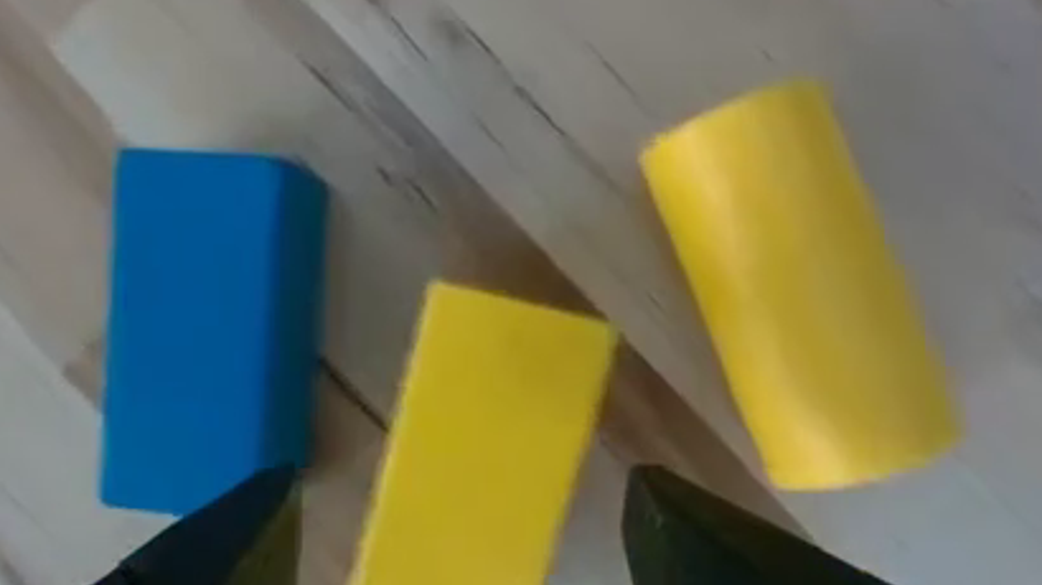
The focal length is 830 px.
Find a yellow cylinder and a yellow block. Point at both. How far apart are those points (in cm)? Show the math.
Yellow cylinder: pixel (829, 357), depth ≈ 12.1 cm
Yellow block: pixel (512, 357), depth ≈ 12.5 cm
Gap across the image ≈ 4.6 cm
Depth gap = 12.5 - 12.1 = 0.4 cm
Distance = √(gap across the image² + depth gap²) = √(4.6² + 0.4²) = 4.6 cm
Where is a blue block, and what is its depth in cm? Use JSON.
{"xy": [219, 212], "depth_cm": 13.1}
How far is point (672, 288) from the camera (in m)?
0.148
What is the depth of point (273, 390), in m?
0.136
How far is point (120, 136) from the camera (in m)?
0.163
